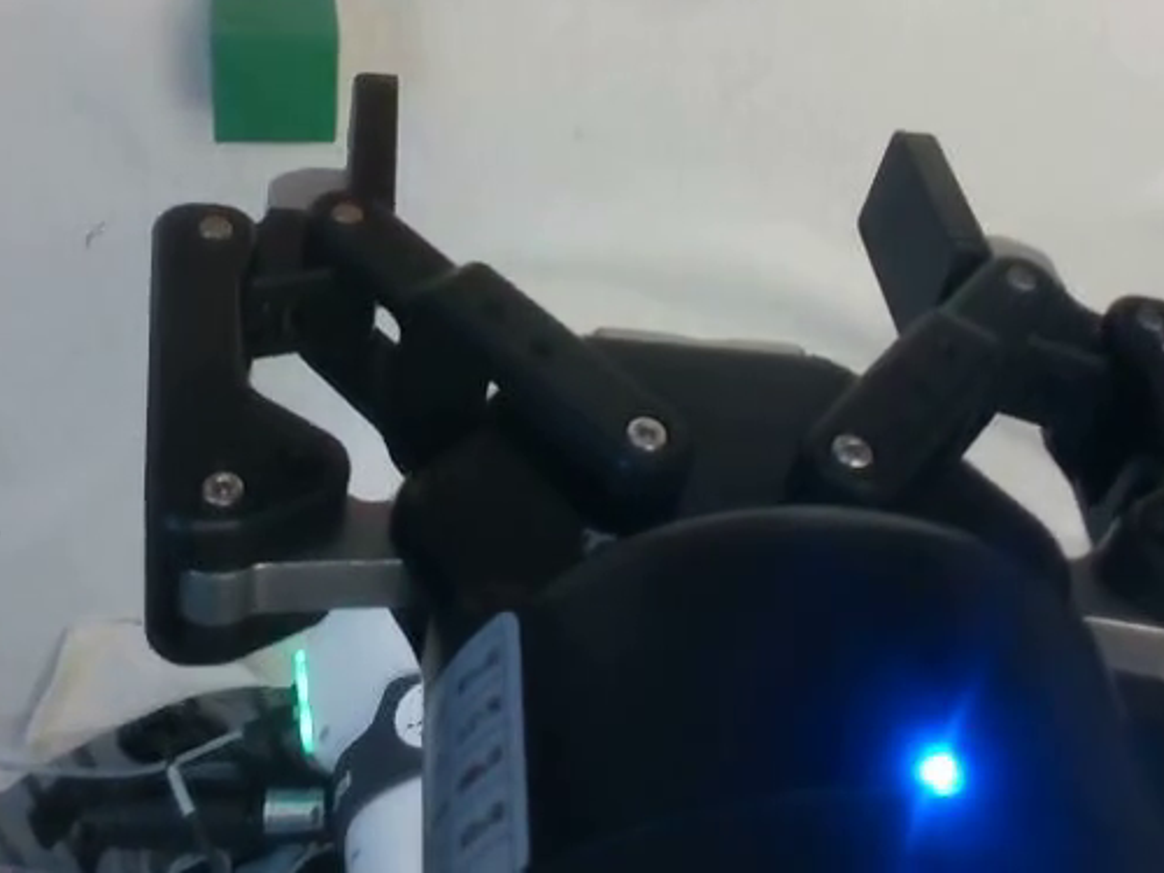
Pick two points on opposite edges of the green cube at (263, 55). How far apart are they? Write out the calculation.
True size: about 4.7 cm
Opposite edges: (210, 55), (336, 55)
Size in pixels = 336 - 210 = 126 px
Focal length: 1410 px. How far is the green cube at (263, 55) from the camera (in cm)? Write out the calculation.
Distance = focal length * true size / size in pixels = 1410 * 4.7 / 126 = 52.6 cm
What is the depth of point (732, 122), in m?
0.648
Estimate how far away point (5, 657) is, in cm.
84.2
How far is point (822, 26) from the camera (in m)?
0.620
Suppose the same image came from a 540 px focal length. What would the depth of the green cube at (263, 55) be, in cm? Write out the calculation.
Distance = focal length * true size / size in pixels = 540 * 4.7 / 126 = 20.1 cm
